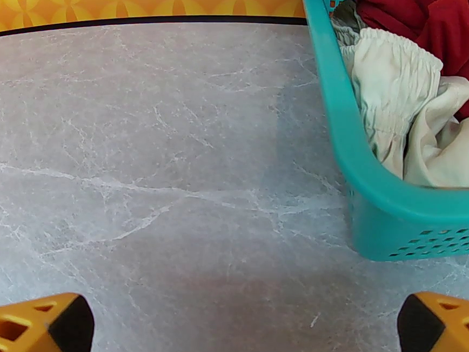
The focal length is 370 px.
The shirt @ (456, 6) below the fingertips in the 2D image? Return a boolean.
False
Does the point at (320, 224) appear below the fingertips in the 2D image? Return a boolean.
False
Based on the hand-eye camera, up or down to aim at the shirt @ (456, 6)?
up
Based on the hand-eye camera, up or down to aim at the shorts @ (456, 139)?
up
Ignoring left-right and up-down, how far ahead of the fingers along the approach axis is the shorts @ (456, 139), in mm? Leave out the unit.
70
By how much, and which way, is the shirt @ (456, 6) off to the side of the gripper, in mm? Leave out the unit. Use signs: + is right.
128
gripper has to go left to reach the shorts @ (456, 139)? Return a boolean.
False
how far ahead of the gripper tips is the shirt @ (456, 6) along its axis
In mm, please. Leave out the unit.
131
